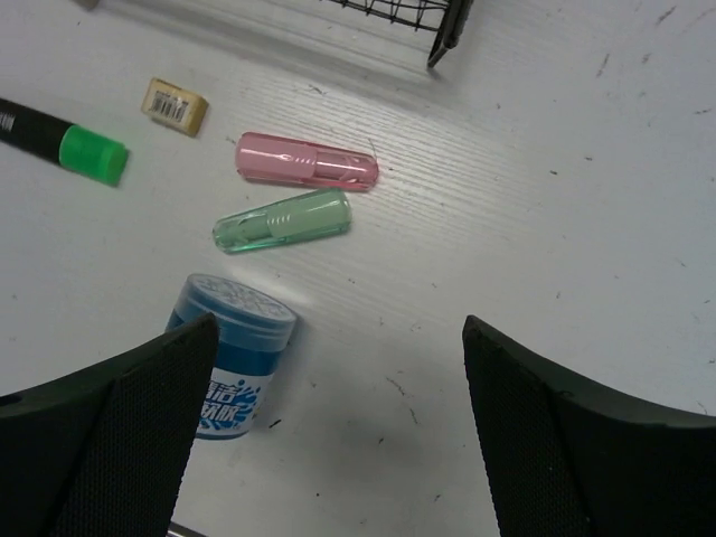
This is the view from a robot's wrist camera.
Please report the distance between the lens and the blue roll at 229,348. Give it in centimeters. 21.7 cm
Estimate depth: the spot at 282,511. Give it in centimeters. 28.3 cm
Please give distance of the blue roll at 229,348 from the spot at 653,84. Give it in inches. 11.1 in
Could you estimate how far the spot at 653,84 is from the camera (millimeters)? 254 mm
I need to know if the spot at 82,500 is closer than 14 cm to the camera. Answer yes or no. Yes
